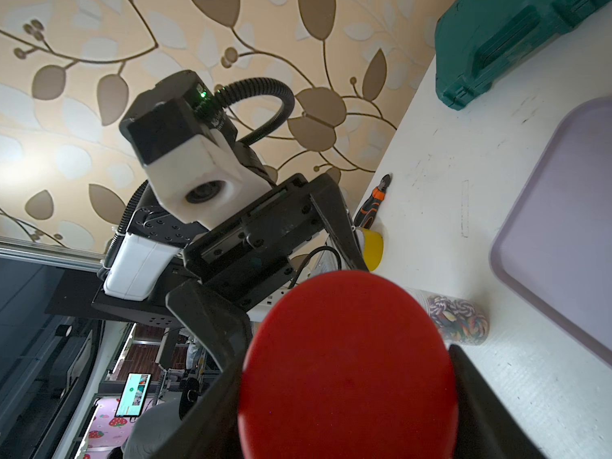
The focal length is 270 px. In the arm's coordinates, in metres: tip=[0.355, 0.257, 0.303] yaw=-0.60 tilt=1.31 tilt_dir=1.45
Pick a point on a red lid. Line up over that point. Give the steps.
Red lid: at (348, 364)
Where the gripper would land: (340, 366)
Gap right in the image ≈ 0.011 m
Gap up in the image ≈ -0.001 m
Image right, in the arm's axes = (cos(yaw), sin(yaw)) = (cos(-0.60), sin(-0.60)) = (0.825, -0.565)
Image up, in the arm's axes = (-sin(yaw), cos(yaw)) = (0.565, 0.825)
Move = gap right × image right + gap up × image up = 0.011 × (0.825, -0.565) + (-0.001) × (0.565, 0.825) = (0.009, -0.007) m
New position = tip + move = (0.355, 0.257) + (0.009, -0.007) = (0.364, 0.250) m
Length of the move = √(0.009² + (-0.007)²) = 0.011 m
Already lined up (within 0.02 m)? 0.011 < 0.02, so yes
